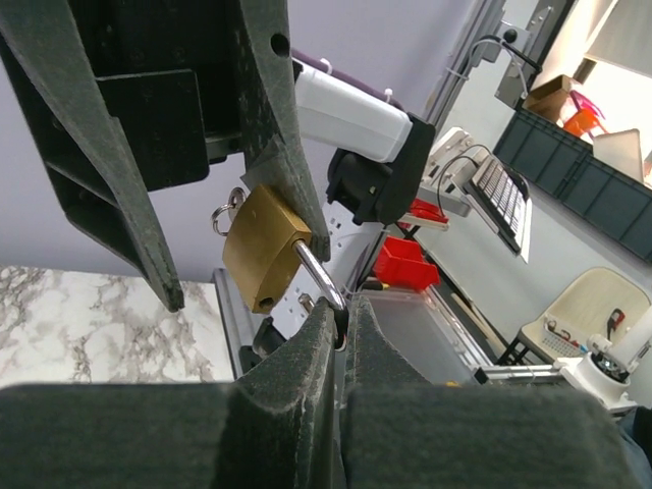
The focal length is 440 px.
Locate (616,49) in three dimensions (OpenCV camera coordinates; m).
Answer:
(1.718, -1.155, 2.453)

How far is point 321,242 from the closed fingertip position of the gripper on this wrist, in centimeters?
2.6

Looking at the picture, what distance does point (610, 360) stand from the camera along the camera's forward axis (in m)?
0.954

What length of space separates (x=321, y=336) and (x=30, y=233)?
2.567 feet

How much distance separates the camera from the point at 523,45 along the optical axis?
0.696m

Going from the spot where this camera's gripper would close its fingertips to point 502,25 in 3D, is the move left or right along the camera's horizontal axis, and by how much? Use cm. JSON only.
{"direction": "right", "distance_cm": 28.8}

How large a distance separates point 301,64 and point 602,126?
260.6cm

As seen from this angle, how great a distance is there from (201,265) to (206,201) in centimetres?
13.5

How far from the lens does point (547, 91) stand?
8.540ft

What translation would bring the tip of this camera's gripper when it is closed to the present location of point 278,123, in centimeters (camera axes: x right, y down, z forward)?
(-2.3, -6.4, 1.3)

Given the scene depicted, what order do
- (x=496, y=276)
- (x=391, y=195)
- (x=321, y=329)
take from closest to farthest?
(x=321, y=329) < (x=391, y=195) < (x=496, y=276)

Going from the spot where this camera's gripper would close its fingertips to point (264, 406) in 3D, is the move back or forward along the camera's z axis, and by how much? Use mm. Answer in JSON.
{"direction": "back", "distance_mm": 106}

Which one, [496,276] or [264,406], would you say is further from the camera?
[496,276]

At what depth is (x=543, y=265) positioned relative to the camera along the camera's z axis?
2453mm

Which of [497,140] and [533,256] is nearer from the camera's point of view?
[533,256]

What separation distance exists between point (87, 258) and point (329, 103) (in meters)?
0.601

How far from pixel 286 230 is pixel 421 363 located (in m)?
0.799

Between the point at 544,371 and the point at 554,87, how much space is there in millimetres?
2202

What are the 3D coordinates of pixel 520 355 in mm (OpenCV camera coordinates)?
(906, 517, 1975)

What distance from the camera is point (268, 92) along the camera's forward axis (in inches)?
6.37

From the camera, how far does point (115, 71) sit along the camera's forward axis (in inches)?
6.58

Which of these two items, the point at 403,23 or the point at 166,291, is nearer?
the point at 166,291

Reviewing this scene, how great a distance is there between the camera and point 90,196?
18.1 centimetres

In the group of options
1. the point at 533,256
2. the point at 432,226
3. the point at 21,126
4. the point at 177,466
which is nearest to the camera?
the point at 177,466

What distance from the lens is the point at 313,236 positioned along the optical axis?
0.529ft

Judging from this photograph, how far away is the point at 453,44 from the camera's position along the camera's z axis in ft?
2.513

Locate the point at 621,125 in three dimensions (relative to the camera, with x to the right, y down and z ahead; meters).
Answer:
(1.690, -0.679, 2.368)
